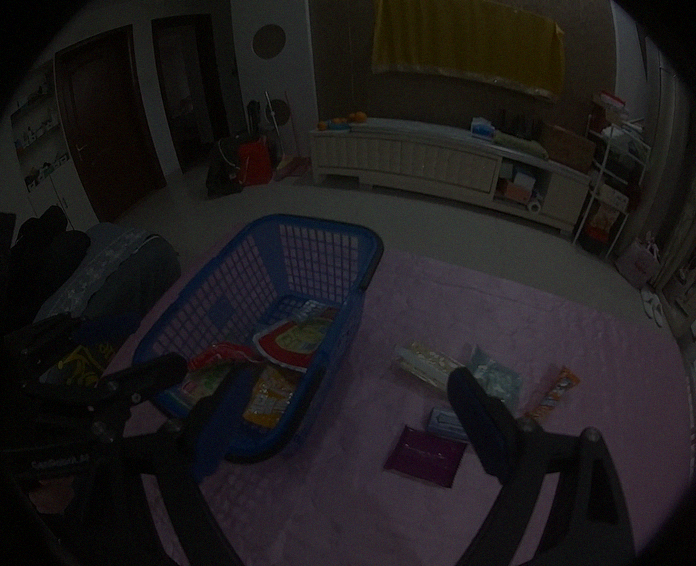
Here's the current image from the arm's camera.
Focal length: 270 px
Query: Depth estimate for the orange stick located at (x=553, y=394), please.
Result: 239mm.
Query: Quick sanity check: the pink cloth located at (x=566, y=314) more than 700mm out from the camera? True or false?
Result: False.
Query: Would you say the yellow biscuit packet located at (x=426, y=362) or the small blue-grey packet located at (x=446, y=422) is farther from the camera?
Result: The yellow biscuit packet.
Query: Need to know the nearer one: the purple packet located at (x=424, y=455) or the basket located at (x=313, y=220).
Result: The purple packet.
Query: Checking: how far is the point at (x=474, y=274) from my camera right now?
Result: 417mm.
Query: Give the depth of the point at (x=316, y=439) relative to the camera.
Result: 259mm.
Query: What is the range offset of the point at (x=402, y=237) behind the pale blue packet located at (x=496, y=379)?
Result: 967mm.
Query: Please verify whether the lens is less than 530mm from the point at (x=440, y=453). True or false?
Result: True.
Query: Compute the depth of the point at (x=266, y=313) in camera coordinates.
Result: 378mm.
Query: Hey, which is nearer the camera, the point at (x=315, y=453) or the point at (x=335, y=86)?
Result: The point at (x=315, y=453).
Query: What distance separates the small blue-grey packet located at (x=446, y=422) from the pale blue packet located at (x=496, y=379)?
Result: 74mm.
